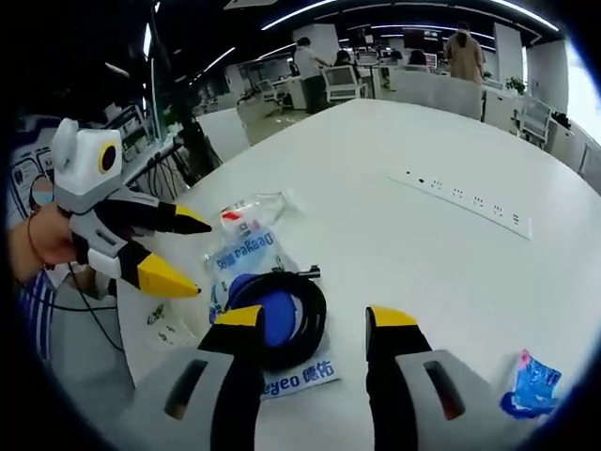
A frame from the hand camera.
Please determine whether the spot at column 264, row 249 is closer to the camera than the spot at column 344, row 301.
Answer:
No
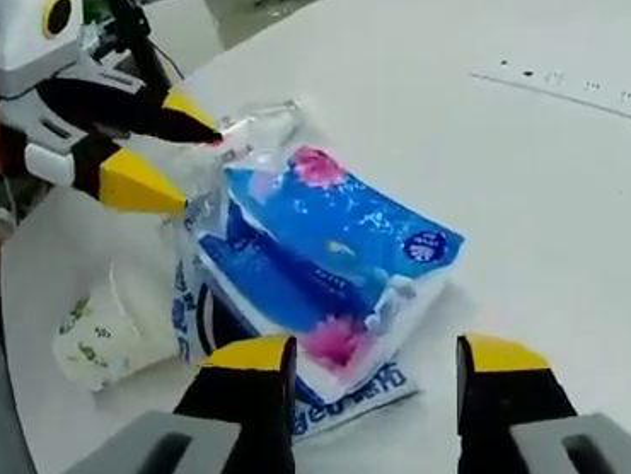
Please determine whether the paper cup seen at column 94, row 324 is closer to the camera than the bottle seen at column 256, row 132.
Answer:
Yes
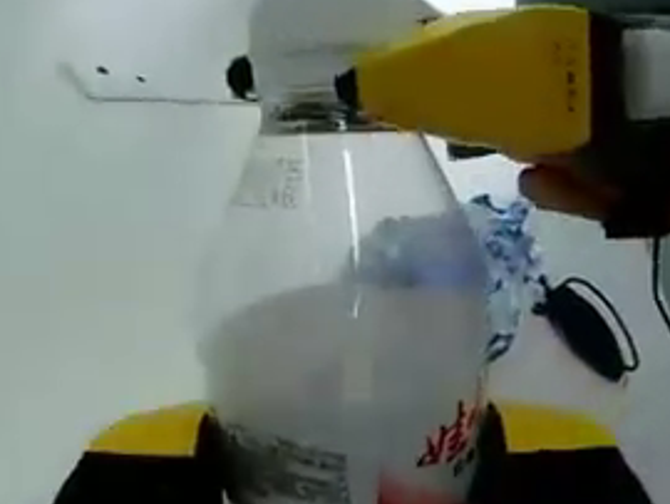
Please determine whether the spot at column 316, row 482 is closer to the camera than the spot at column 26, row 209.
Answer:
Yes
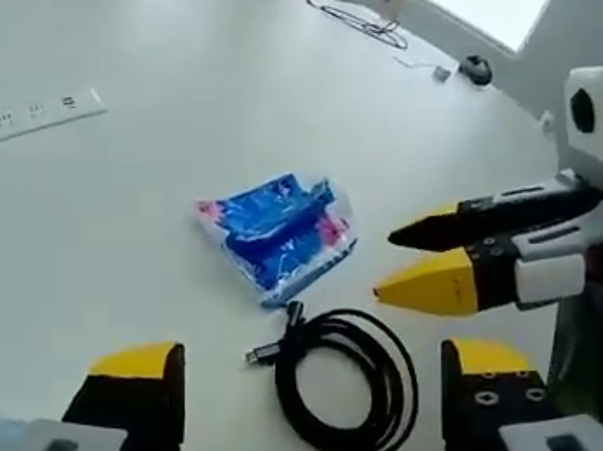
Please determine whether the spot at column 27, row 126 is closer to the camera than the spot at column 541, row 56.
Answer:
Yes
